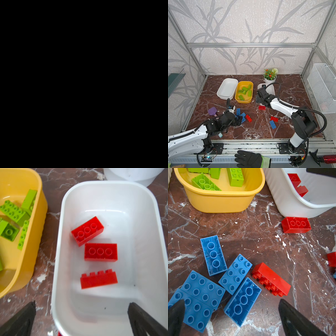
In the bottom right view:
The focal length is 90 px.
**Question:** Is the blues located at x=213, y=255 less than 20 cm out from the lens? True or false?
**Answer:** True

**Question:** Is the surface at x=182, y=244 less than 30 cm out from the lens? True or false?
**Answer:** True

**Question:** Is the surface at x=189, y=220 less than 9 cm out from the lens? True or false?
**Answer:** False

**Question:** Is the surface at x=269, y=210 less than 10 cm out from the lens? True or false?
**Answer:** False

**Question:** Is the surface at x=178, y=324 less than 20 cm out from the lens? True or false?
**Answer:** True

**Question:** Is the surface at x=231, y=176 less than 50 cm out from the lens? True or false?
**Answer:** True

